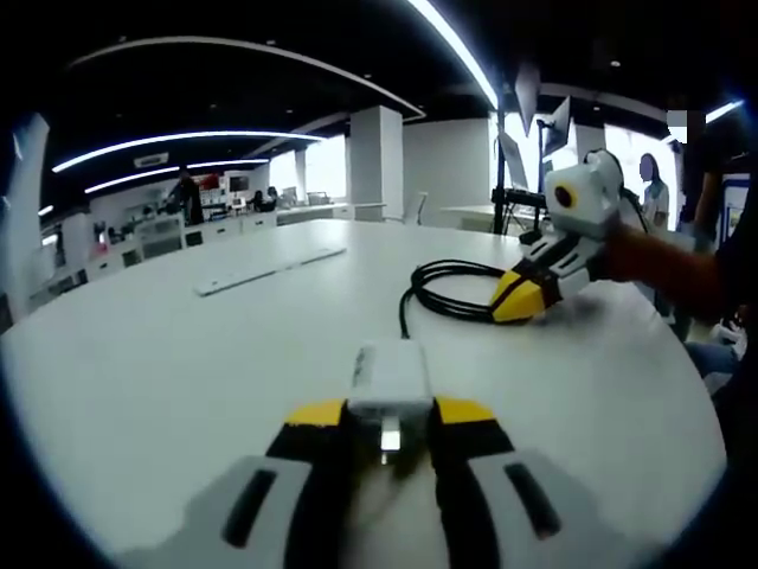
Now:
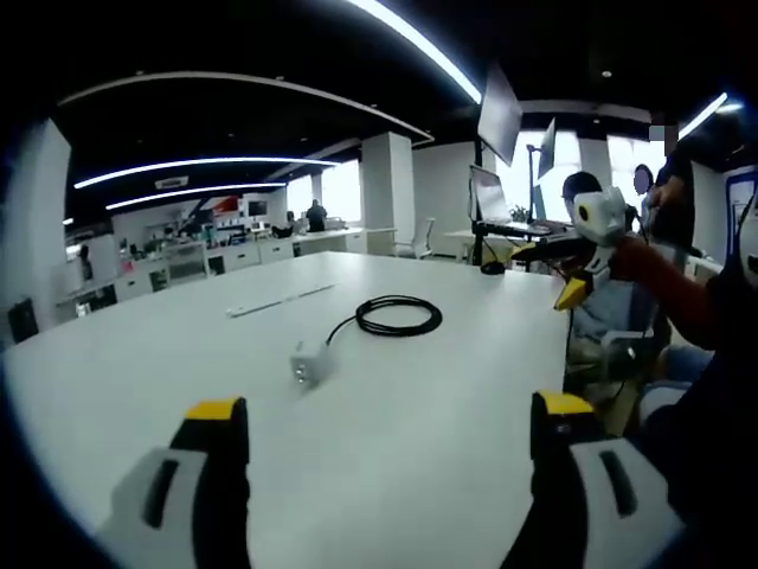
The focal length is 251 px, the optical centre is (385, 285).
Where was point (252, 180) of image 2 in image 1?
[235, 157]
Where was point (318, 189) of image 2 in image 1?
[301, 164]
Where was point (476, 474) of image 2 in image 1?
out of view
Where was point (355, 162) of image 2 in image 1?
[342, 138]
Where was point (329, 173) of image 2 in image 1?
[314, 149]
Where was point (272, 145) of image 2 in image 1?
[257, 118]
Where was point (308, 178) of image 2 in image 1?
[292, 154]
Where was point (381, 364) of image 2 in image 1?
[514, 377]
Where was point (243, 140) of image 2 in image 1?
[227, 112]
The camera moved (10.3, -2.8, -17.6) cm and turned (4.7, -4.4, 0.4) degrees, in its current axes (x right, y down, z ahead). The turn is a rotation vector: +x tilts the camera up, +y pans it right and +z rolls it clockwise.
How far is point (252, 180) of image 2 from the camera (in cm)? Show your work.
In image 1: (235, 157)
Lens distortion: too large to triangulate
Estimated depth ≈ 600.6 cm
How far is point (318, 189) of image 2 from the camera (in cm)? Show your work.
In image 1: (301, 164)
Lens distortion: too large to triangulate
Estimated depth ≈ 627.5 cm
